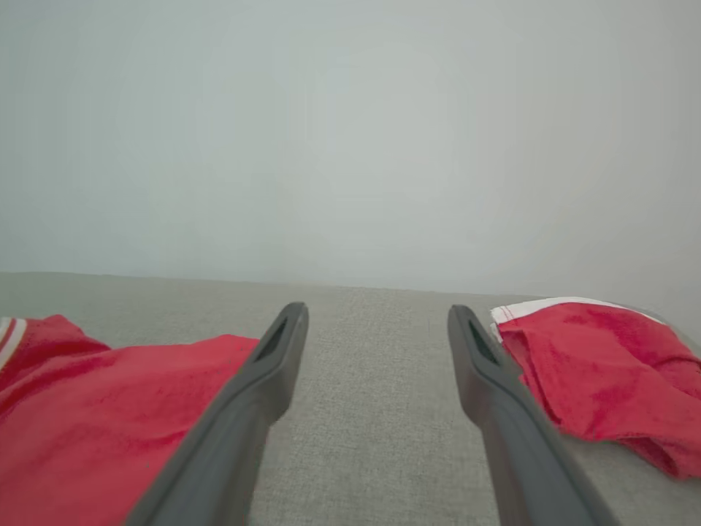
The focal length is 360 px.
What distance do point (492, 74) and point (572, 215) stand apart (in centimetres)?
27.8

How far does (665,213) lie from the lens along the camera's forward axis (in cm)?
57.1

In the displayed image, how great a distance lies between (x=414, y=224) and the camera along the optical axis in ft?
2.188

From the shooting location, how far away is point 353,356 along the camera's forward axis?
1.054 ft

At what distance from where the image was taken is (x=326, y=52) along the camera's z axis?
0.584m

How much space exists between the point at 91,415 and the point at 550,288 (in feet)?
2.297

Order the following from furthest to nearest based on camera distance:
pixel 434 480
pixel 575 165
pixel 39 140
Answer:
pixel 39 140, pixel 575 165, pixel 434 480

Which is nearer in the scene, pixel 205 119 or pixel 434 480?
pixel 434 480

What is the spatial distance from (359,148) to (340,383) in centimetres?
45.5

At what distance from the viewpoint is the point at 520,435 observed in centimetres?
6.8

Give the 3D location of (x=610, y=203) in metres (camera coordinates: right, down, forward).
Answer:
(0.451, -0.104, 0.584)

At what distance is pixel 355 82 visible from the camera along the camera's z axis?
0.593 meters

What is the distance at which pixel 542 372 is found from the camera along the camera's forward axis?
0.233m

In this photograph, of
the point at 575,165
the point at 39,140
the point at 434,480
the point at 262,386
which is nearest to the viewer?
the point at 262,386

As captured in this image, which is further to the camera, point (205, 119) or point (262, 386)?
point (205, 119)

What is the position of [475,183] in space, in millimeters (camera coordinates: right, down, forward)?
(219, -140, 617)

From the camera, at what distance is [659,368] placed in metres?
0.266

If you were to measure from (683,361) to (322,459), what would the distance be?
0.293m

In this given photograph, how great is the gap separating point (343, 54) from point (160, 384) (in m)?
0.549

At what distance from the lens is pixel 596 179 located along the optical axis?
573 mm

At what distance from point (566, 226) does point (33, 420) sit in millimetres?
716

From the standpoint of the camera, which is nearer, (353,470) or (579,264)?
(353,470)

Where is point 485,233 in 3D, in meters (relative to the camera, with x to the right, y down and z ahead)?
(0.250, -0.055, 0.647)
